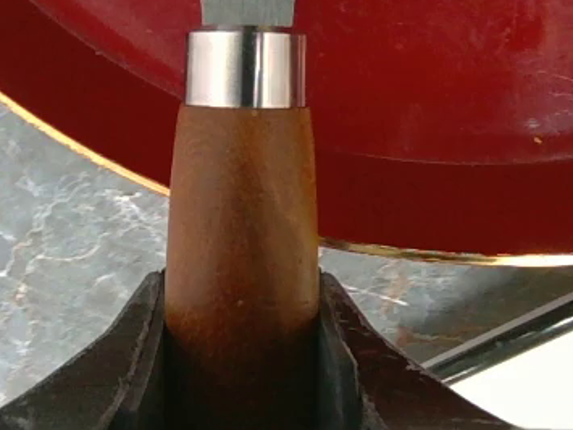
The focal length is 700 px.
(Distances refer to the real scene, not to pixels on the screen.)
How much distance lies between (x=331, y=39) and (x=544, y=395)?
10.5 centimetres

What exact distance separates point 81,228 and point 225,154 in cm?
11.1

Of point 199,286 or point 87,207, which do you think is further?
point 87,207

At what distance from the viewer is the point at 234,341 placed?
0.102 m

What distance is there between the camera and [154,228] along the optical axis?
7.54 inches

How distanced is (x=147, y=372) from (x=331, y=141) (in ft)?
0.265

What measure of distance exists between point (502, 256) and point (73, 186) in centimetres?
11.6

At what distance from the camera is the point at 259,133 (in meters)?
0.100

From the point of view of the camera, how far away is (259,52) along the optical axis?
3.88 inches

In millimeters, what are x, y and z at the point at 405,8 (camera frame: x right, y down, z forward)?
(24, -42, 141)

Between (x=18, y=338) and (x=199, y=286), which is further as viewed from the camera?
(x=18, y=338)

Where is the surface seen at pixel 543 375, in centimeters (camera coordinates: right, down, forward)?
(6.4, 4.0, 17.7)

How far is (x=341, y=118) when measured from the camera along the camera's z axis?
15.5 cm

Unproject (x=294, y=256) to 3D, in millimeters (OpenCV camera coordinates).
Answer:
(1, 6, 106)

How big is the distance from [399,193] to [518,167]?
0.025 m

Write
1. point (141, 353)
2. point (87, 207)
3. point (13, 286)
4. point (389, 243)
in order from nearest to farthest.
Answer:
1. point (141, 353)
2. point (389, 243)
3. point (87, 207)
4. point (13, 286)

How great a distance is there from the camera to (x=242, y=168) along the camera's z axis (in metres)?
0.101

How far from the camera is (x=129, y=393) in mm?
83

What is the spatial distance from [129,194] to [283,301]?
0.094 metres

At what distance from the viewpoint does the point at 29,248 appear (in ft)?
0.679

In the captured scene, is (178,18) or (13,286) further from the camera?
(13,286)

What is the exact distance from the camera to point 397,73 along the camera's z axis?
14.8 cm

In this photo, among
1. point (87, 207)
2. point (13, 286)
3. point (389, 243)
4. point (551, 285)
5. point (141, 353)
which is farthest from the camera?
point (13, 286)
